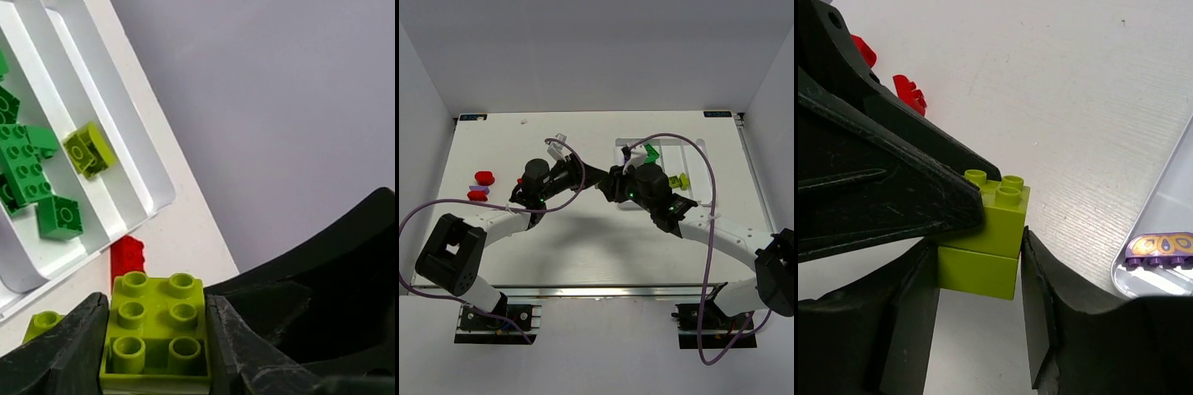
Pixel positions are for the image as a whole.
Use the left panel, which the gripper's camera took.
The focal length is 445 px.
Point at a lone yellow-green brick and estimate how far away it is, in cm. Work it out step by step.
Position in the image: (89, 149)
Endpoints: (77, 130), (101, 171)
Size in pixels = sqrt((101 - 77)^2 + (171 - 130)^2) = 48 px
True size: about 4.6 cm
Depth = focal length * true size / size in pixels = 445 * 4.6 / 48 = 42.6 cm
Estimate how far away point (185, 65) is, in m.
0.695
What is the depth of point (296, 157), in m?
0.683
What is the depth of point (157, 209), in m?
0.539
